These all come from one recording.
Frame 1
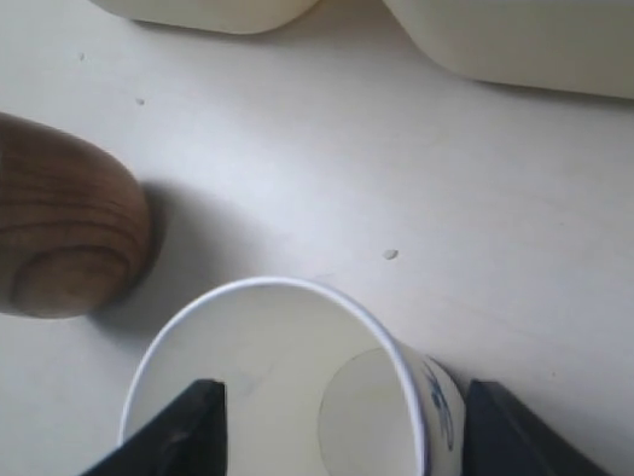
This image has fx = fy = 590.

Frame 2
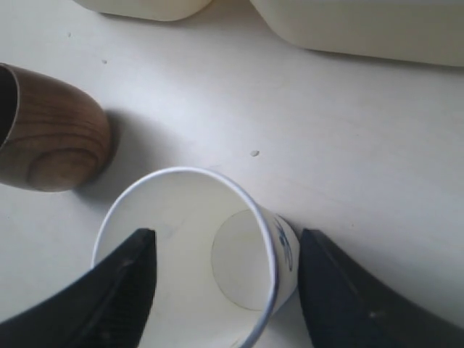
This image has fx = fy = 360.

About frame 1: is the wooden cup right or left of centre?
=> Left
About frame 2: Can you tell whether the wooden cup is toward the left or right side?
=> Left
